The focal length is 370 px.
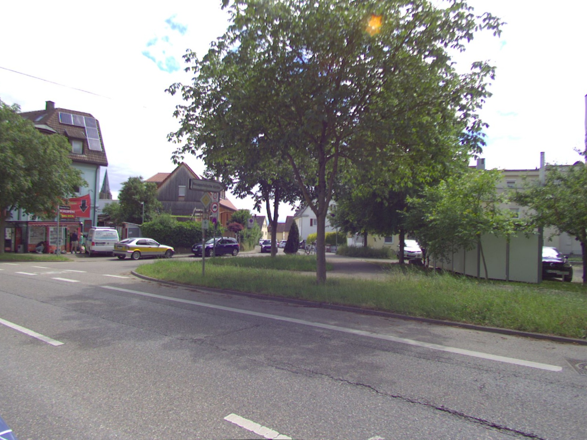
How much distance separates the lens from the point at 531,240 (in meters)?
14.4

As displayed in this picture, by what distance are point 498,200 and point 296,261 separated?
419 inches

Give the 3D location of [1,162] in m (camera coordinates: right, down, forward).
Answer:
(-15.41, -2.96, 18.15)

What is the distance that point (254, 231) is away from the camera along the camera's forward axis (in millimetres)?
44814

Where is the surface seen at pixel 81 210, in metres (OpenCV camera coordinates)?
(-17.79, -0.79, 29.40)

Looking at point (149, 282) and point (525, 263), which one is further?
point (525, 263)

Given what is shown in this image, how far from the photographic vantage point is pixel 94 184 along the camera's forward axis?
30152mm

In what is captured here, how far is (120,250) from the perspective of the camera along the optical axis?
2220cm

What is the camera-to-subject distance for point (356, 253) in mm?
29690

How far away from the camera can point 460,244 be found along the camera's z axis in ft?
53.8

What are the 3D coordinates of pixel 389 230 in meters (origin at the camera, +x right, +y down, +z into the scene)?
(5.02, 0.53, 19.88)

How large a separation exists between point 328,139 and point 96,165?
26.8m

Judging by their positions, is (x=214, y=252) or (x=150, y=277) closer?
(x=150, y=277)

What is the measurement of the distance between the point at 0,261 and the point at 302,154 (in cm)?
1933

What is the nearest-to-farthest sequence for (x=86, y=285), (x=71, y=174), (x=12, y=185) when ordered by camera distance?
(x=86, y=285) < (x=12, y=185) < (x=71, y=174)

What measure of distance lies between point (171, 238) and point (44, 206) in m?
8.97

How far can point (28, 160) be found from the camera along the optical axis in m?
19.9

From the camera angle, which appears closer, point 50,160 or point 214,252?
point 50,160

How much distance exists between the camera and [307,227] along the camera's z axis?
66.4 meters

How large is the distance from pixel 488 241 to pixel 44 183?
2416cm

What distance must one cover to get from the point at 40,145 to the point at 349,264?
64.0ft

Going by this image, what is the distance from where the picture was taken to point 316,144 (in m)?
10.5

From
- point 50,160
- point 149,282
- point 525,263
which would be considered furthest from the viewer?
point 50,160
